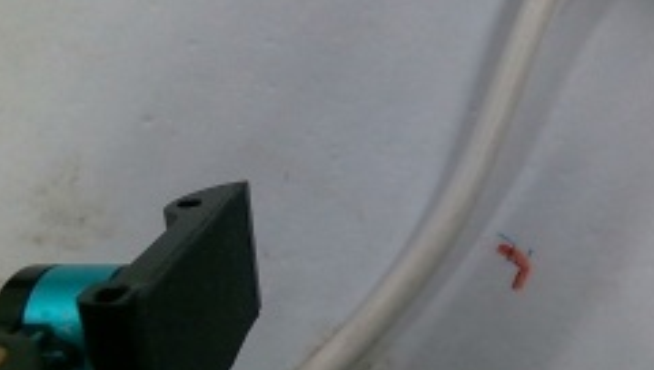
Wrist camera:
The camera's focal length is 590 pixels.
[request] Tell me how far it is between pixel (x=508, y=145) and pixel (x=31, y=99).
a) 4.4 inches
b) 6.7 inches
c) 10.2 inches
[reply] a) 4.4 inches
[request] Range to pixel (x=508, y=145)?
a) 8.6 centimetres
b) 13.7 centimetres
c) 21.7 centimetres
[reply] b) 13.7 centimetres
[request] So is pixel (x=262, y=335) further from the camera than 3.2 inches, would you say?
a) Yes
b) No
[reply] a) Yes
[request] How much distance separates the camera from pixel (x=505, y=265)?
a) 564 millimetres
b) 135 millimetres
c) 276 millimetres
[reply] b) 135 millimetres
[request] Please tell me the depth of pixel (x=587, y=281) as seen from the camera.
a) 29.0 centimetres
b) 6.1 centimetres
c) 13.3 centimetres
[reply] c) 13.3 centimetres
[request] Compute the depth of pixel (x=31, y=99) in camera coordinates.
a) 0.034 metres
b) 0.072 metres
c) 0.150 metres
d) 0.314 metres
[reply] c) 0.150 metres
